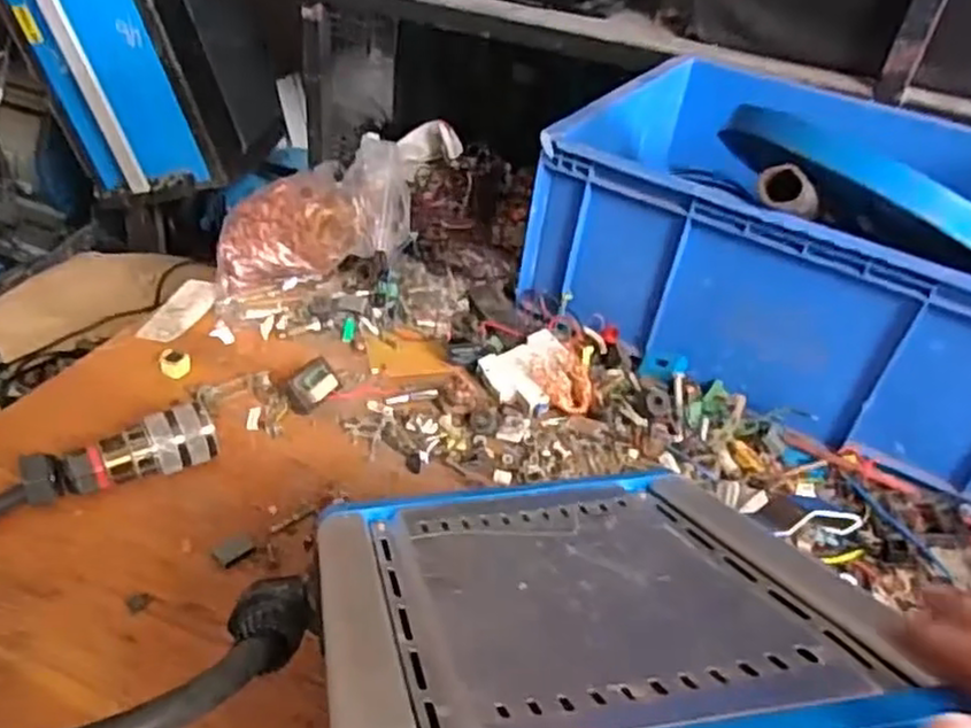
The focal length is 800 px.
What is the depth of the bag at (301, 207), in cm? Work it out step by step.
Edge pixels: (216, 253), (410, 186)
Physical span ≈ 20.3 cm
Apparent span = √((410 − 216)² + (253 − 186)²) = 205 px
Distance = focal length × physical span / apparent span = 800 × 20.3 / 205 = 79.2 cm
